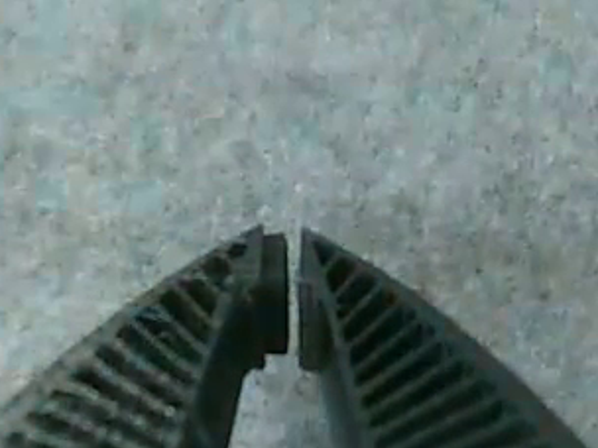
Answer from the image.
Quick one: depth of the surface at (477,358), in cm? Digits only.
10.3
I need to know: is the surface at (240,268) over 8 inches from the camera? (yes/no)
No
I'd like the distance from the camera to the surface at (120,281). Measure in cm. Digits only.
14.4
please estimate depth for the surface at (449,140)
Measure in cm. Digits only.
14.5
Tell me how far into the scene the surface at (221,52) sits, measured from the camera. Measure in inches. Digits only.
5.7
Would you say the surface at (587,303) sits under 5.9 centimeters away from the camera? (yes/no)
No
